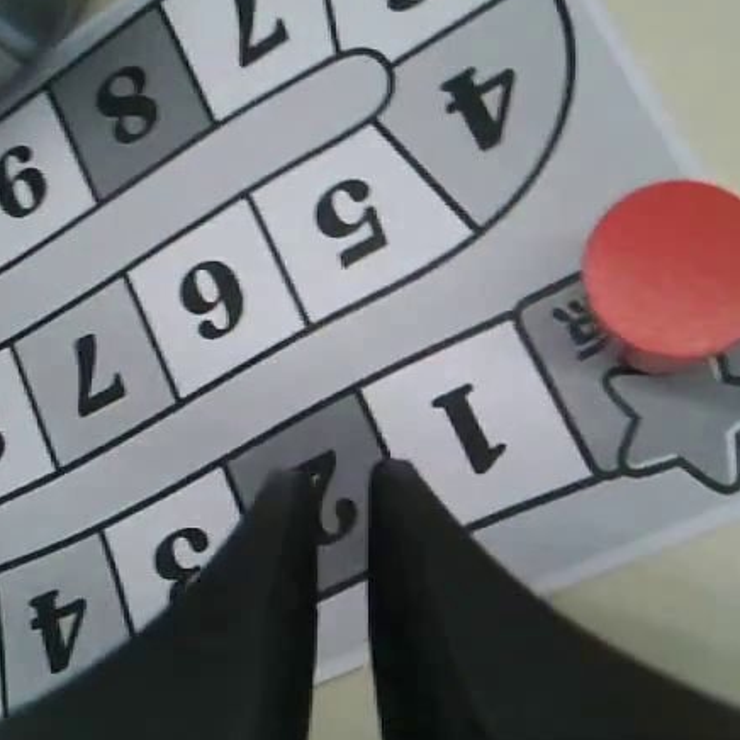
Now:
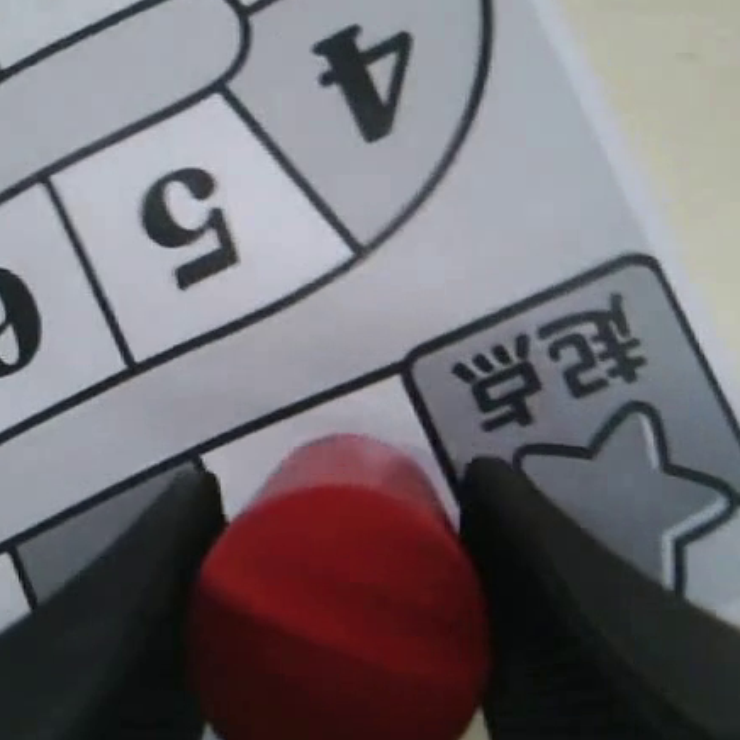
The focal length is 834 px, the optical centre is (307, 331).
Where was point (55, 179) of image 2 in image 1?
[254, 195]
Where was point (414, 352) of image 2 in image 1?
[522, 302]
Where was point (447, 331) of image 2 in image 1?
[547, 285]
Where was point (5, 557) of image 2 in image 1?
[219, 471]
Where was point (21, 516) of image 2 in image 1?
[230, 440]
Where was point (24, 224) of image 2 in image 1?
[232, 229]
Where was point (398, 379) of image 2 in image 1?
[510, 323]
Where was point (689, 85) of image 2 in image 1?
[728, 91]
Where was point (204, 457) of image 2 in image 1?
[364, 390]
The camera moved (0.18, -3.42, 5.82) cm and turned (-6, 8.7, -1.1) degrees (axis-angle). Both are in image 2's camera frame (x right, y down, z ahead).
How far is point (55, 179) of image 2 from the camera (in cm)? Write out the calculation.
In image 1: (254, 195)
Lens distortion: small
With the camera's turn undone = (254, 195) rotated by (6, -8.7, 1.1) degrees = (125, 97)
Shift in y = 97 - 179 = -82 px
Pixels from centre = 97 - 331 = -234 px
Depth = (focal length * move down - pixels from centre * move ahead) / shift = (834 * (-3.42) - (-234) * 5.82) / (-82) = (-2852.28 - (-1361.88)) / (-82) = -1490.4 / (-82) = 18.2 cm
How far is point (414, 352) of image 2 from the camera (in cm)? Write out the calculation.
In image 1: (522, 302)
Lens distortion: small
With the camera's turn undone = (522, 302) rotated by (6, -8.7, 1.1) degrees = (394, 219)
Shift in y = 219 - 352 = -133 px
Pixels from centre = 219 - 331 = -112 px
Depth = (focal length * move down - pixels from centre * move ahead) / shift = (834 * (-3.42) - (-112) * 5.82) / (-133) = (-2852.28 - (-651.84)) / (-133) = -2200.44 / (-133) = 16.5 cm
